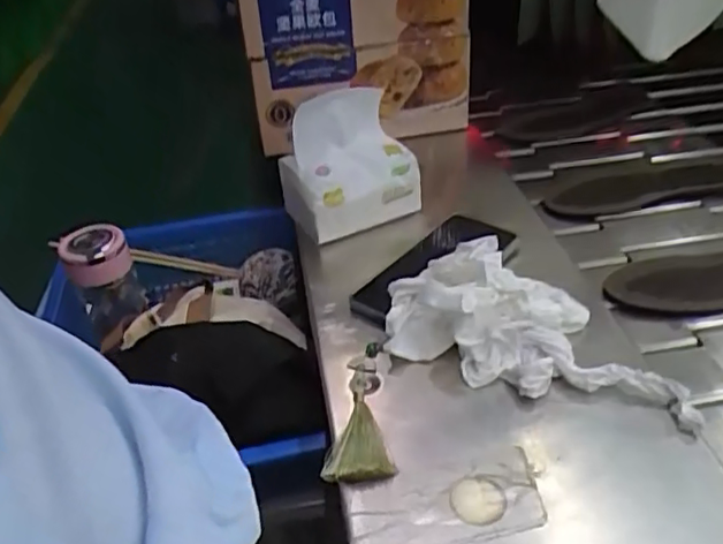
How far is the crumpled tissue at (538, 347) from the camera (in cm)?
53.5
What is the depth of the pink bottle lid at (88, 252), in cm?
68.2
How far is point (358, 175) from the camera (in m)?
0.642
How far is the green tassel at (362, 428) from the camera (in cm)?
50.2
